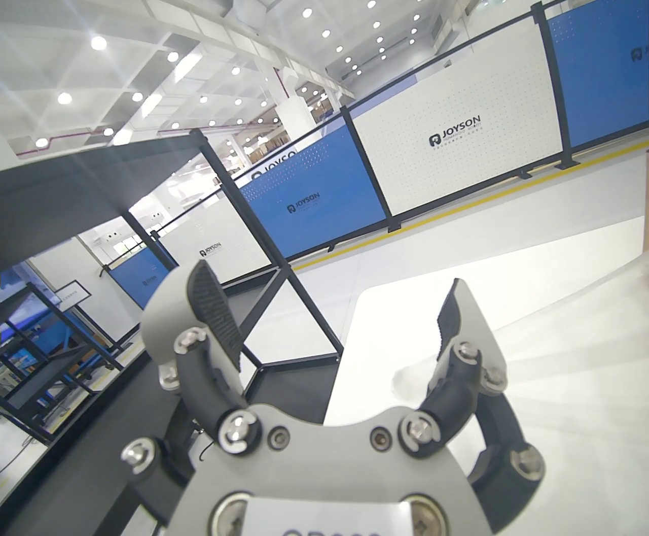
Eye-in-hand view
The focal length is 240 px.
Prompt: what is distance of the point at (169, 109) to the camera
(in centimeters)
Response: 402.3 centimeters

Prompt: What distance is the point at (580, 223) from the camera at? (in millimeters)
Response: 1274 millimeters

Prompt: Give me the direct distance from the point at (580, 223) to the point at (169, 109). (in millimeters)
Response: 5638 millimeters

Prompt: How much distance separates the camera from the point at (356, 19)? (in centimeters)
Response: 435.1 centimeters

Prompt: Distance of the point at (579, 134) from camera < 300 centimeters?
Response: yes

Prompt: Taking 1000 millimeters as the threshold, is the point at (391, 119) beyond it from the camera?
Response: yes

